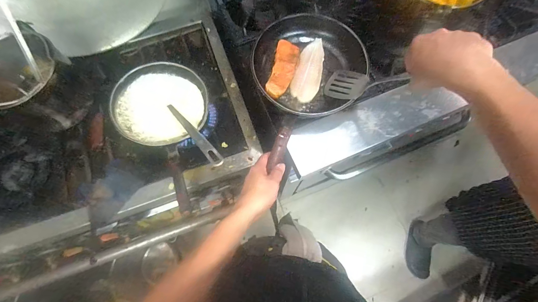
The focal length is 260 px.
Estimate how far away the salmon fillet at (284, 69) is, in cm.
68.5
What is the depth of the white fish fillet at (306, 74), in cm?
69.9
